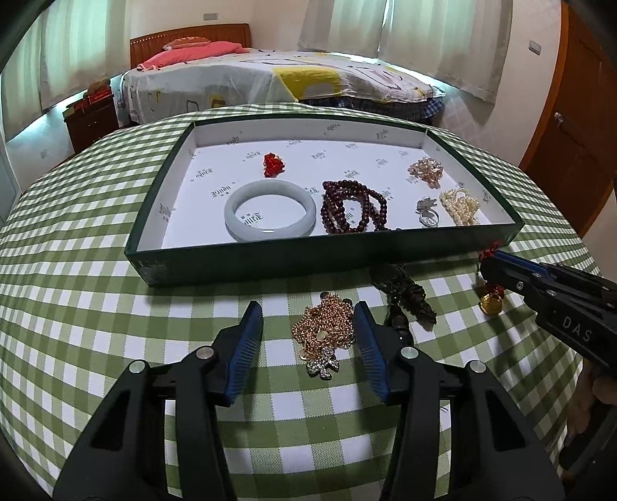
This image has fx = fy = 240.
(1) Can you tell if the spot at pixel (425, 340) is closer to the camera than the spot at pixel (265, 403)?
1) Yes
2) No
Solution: 2)
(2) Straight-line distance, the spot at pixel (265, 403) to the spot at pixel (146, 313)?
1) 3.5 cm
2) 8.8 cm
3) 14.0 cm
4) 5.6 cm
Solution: 2)
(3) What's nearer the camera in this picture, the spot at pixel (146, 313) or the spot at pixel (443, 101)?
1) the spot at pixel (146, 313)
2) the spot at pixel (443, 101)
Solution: 1)
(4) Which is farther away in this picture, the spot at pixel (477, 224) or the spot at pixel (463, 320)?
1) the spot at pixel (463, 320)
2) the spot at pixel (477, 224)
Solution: 2)
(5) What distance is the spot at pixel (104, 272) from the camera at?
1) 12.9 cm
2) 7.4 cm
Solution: 1)
